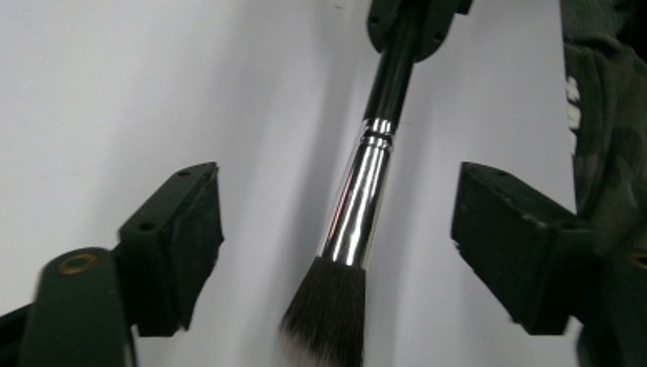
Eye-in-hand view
The brush at (361,212) lies at roughly 9.3cm from the camera.
Point (145,246) lies at roughly 6.8cm from the camera.
Point (357,60) lies at roughly 18.1cm from the camera.
Point (529,15) lies at roughly 19.9cm from the camera.
Point (204,197) lies at roughly 8.7cm from the camera.
